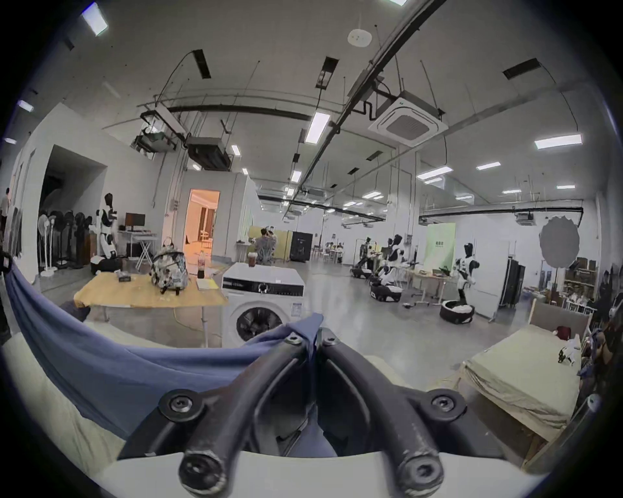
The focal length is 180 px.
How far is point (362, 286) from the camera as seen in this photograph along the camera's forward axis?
5337 millimetres

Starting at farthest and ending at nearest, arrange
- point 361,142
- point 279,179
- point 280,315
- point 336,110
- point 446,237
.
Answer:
point 279,179, point 361,142, point 446,237, point 336,110, point 280,315

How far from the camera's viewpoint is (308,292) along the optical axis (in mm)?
4138

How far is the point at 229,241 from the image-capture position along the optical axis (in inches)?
228.31

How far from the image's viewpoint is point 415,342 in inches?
81.90

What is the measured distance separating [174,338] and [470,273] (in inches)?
182.91

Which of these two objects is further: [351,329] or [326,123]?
[326,123]

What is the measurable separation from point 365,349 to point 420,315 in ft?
6.21

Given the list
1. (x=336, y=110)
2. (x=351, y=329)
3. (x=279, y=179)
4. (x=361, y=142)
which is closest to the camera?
(x=351, y=329)

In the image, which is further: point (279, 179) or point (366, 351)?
point (279, 179)

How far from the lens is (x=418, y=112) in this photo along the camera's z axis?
1927 millimetres

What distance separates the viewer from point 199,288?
109.8cm

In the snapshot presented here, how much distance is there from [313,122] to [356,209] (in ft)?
17.83

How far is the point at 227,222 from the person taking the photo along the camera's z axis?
5.74 metres

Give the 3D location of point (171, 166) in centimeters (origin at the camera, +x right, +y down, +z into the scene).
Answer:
(-449.7, -265.7, 440.1)

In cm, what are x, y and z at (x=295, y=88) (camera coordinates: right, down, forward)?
(-37.0, -371.3, 318.0)

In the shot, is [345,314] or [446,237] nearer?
[345,314]

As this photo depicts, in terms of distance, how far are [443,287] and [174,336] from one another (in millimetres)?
5071

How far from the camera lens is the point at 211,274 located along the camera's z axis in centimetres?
396.4

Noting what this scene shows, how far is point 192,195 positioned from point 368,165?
7.69 meters

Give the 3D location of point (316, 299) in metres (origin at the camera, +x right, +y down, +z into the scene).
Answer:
(0.110, 1.042, 3.696)

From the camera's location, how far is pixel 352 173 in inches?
338.08

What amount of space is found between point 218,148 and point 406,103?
15.265ft
